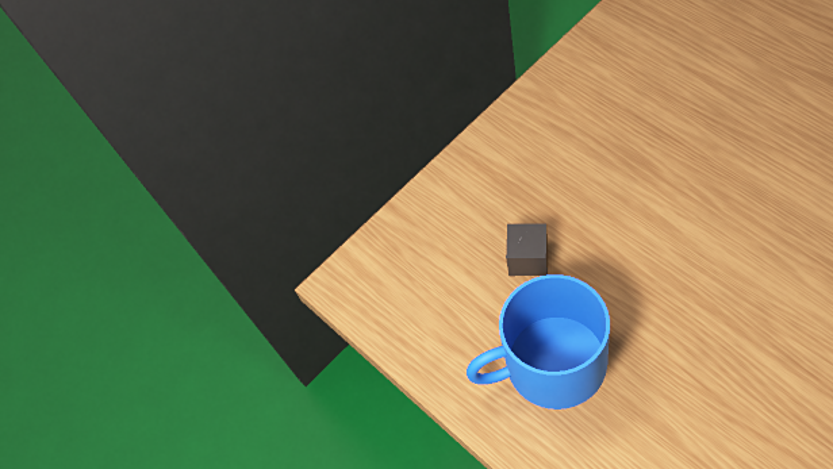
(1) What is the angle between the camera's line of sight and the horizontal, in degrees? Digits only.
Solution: 58
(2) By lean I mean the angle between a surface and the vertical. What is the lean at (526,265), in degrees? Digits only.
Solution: 0
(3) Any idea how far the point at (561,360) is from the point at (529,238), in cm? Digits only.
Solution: 11.8
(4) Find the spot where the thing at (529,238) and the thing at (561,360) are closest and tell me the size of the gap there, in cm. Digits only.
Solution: 4.3
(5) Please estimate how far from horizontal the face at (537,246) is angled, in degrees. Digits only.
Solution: 0
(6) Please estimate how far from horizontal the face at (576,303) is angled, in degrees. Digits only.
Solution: 90
